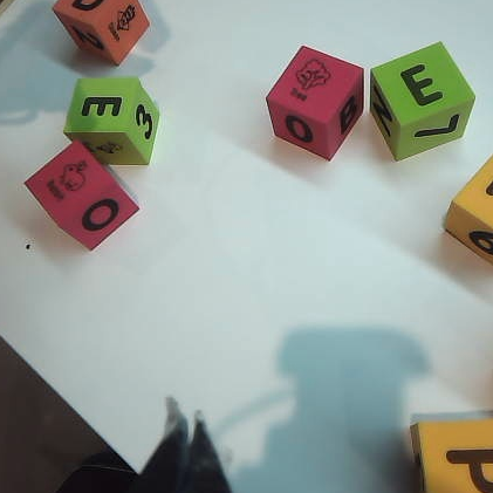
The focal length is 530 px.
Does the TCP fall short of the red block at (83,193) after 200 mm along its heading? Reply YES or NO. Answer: YES
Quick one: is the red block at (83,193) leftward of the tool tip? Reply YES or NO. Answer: YES
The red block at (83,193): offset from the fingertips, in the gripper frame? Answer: 107 mm to the left / 97 mm down / 272 mm forward
